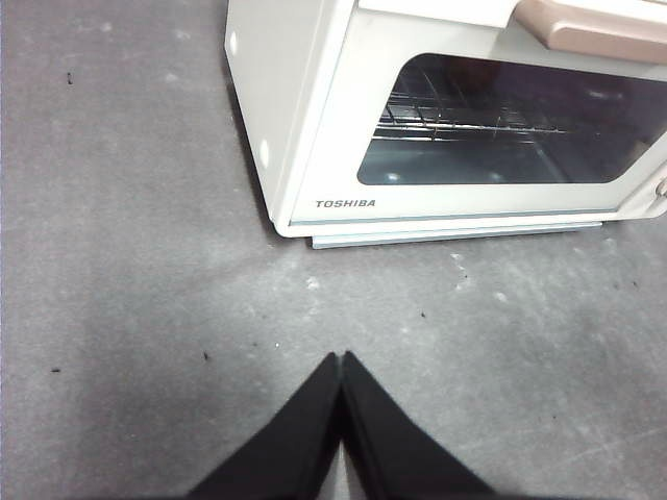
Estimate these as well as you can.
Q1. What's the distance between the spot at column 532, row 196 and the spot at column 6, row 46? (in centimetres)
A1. approximately 43.1cm

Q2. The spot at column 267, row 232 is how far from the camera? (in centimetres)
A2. approximately 33.4cm

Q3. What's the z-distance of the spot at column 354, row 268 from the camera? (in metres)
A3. approximately 0.337m

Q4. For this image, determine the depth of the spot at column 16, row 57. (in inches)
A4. approximately 14.7in

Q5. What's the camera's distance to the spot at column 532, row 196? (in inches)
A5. approximately 14.1in

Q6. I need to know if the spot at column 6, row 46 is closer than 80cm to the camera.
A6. yes

